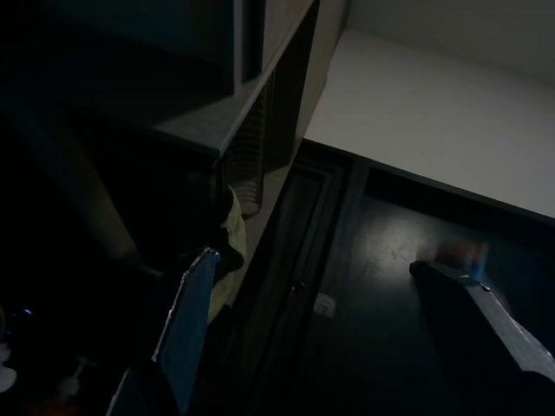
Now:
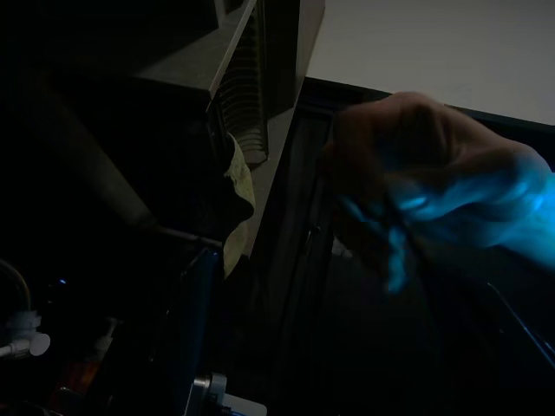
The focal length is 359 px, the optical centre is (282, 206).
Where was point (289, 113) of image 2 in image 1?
[284, 170]
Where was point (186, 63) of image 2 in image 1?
[201, 122]
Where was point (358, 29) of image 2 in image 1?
[356, 102]
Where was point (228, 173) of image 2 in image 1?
[225, 225]
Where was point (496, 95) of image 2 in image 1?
[477, 176]
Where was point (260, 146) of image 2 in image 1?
[254, 198]
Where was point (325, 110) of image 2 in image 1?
[319, 171]
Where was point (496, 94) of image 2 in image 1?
[477, 174]
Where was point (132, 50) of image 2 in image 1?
[153, 105]
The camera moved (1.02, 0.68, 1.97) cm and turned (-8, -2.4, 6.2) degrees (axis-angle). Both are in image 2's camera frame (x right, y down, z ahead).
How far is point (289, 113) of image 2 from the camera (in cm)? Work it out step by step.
Same point in image 1: (284, 170)
Lens distortion: small
Without the rotation = (284, 170) rotated by (8, 2.4, -6.2) degrees = (293, 118)
Shift in y = 118 - 113 = 5 px, too small to triangulate
Depth by eye ≈ 85.5 cm
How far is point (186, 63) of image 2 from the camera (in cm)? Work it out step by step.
Same point in image 1: (201, 122)
Lens distortion: small
Without the rotation = (201, 122) rotated by (8, 2.4, -6.2) degrees = (202, 77)
Shift in x = 202 - 186 = 16 px
Pixels from centre = 202 - 282 = -80 px
Depth = (focal length * move right - pixels from centre * move ahead) / shift = (359 * 1.02 - (-80) * 1.97) / 16 = (366.18 - (-157.6)) / 16 = 523.78 / 16 = 32.7 cm
